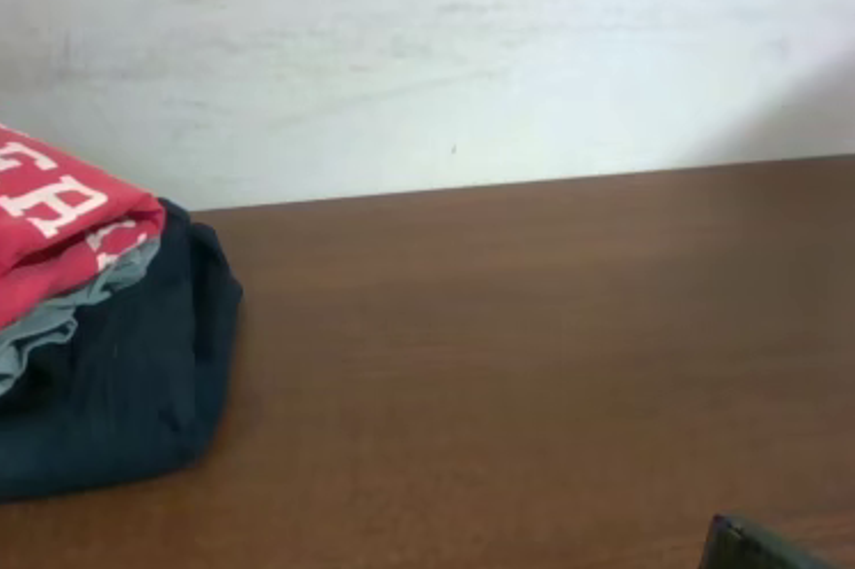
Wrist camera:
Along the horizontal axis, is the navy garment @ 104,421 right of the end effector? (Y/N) N
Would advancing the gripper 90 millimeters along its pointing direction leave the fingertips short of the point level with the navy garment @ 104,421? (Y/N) Y
